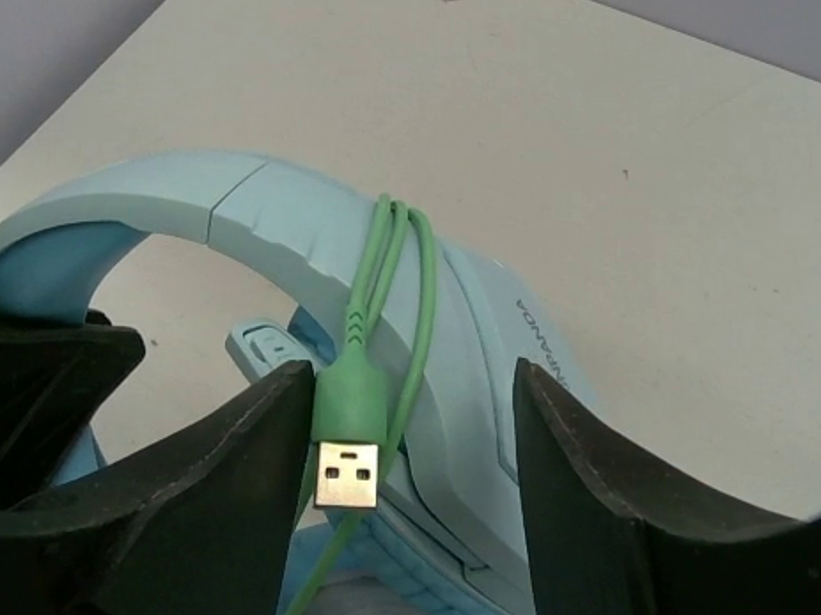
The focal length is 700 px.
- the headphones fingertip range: 2.2 centimeters
